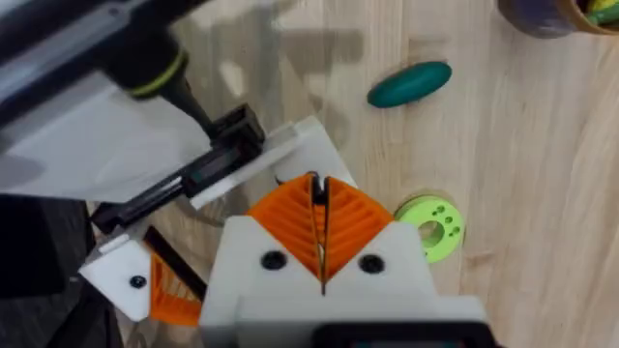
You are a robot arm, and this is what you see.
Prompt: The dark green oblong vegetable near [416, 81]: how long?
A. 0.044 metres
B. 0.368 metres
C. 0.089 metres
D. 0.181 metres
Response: C

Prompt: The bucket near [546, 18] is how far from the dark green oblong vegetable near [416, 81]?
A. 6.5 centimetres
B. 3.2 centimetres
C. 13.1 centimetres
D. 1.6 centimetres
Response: C

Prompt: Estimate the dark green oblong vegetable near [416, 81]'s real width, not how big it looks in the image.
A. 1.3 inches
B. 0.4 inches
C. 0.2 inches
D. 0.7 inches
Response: A

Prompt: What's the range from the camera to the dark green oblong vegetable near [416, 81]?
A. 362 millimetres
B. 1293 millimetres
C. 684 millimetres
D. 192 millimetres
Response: A

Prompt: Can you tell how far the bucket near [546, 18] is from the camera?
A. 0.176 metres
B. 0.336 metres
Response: B

